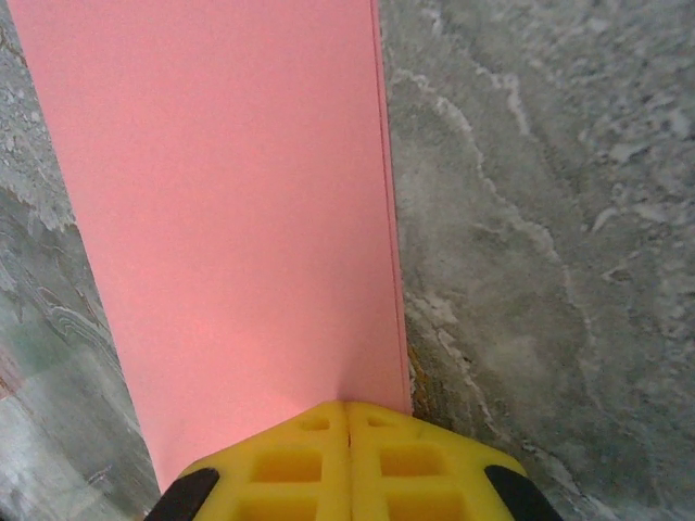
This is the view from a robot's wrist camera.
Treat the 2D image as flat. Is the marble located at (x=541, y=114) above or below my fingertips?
The marble located at (x=541, y=114) appears above the fingertips in the 2D image.
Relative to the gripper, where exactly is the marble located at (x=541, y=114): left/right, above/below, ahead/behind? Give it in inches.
The fingertips need to go 0.9 in right, 2.6 in up and 0.5 in back.
